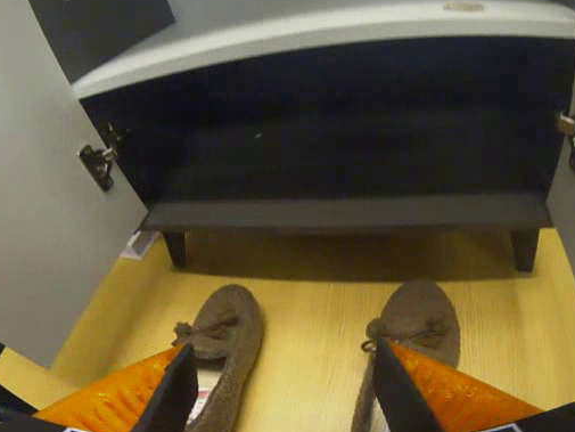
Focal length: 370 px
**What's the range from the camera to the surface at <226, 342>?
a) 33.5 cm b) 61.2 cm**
a)

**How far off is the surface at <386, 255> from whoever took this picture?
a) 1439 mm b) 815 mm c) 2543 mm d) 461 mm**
d)

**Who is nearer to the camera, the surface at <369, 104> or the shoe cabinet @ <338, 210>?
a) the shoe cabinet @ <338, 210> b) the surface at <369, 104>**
a)

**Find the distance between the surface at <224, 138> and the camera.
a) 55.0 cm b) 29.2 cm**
a)

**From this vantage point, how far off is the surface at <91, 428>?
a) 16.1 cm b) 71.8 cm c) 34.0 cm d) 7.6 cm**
d)

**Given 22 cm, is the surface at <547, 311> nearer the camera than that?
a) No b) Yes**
a)

